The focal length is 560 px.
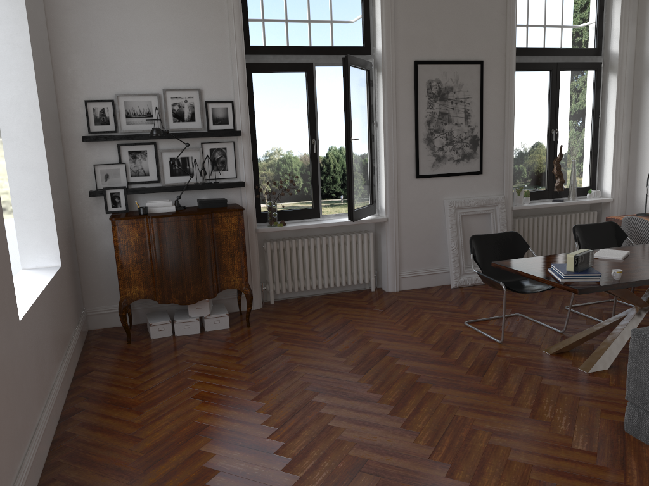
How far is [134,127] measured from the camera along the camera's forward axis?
5.56m

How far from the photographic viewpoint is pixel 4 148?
4398mm

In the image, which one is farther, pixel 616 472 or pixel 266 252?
pixel 266 252

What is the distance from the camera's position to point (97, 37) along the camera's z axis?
5.36 meters

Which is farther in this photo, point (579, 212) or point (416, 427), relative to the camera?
point (579, 212)

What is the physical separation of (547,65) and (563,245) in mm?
2356

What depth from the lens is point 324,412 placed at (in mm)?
3788

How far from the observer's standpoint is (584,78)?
7384 mm

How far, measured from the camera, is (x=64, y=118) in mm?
5395

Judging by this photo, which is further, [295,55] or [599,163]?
[599,163]

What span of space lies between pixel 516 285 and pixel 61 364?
391 centimetres

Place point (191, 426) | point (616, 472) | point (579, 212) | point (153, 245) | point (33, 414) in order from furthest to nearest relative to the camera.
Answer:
point (579, 212), point (153, 245), point (191, 426), point (33, 414), point (616, 472)

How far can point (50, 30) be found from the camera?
17.2 ft

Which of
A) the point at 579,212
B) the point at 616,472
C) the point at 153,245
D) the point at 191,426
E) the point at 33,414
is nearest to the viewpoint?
the point at 616,472

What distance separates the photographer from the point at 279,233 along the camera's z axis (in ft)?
21.7

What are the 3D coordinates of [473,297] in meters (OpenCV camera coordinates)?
(1.68, 0.48, 6.35)

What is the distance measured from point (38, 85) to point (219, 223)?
74.0 inches

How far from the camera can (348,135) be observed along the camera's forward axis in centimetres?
596

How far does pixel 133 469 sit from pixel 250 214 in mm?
3318

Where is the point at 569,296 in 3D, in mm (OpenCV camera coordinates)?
(2718, 458, 6234)

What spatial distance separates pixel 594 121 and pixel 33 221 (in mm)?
6841

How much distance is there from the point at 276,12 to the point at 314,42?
52 centimetres

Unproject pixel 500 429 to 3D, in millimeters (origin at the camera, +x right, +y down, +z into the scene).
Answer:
(1081, 1076, 3455)
